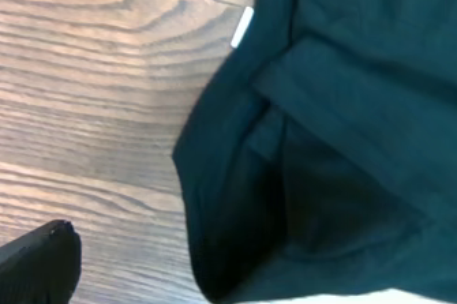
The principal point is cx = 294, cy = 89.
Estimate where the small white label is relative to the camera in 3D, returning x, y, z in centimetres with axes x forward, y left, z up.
(27.9, 2.9, 4.9)
